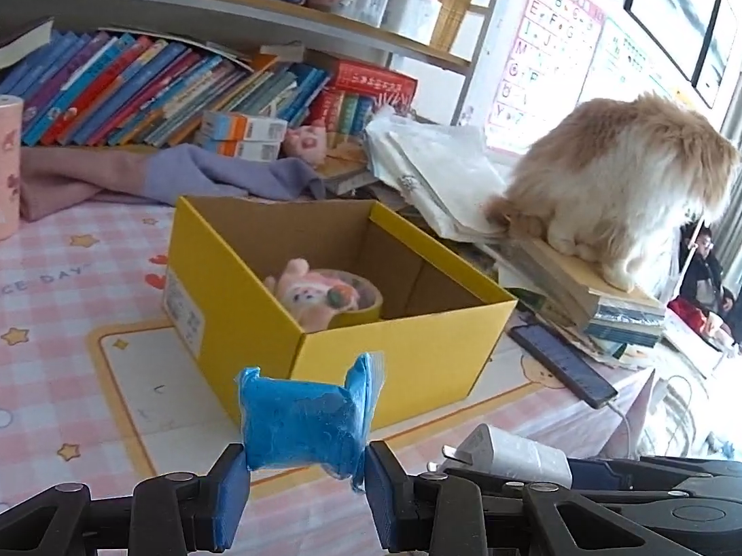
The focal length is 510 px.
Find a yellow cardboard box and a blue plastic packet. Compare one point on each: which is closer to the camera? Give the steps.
Yellow cardboard box: at (439, 327), depth ≈ 37.0 cm
Blue plastic packet: at (292, 422), depth ≈ 14.5 cm
Compare the depths: 14.5 < 37.0
Answer: blue plastic packet
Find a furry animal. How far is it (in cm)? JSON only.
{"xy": [620, 174], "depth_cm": 55.0}
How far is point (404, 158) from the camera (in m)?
0.801
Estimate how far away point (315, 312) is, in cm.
40.4
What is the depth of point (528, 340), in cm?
61.5
